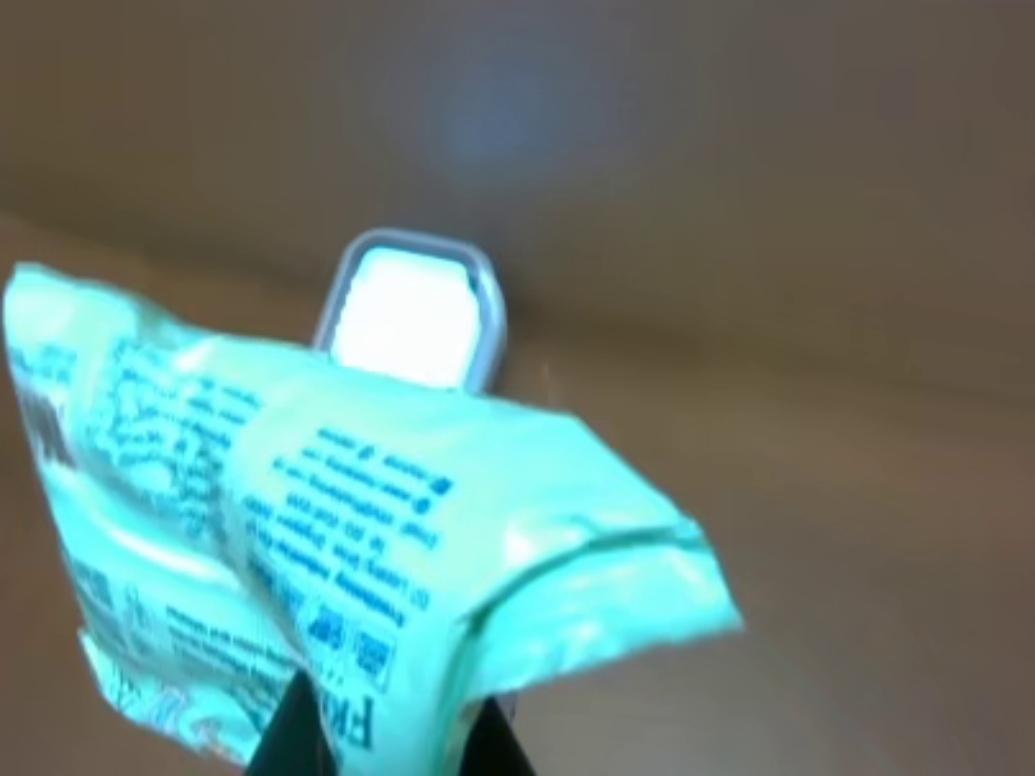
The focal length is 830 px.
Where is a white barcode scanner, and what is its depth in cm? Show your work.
Location: (411, 326)
Edges: (333, 286), (505, 329)
Span in pixels = √((505 - 333)² + (329 - 286)²) = 177 px
Physical span ≈ 10.1 cm
Depth = focal length × physical span / span in pixels = 830 × 10.1 / 177 = 47.4 cm
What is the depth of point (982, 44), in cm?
30.6
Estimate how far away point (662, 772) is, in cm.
38.2
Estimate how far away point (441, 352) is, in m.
0.437
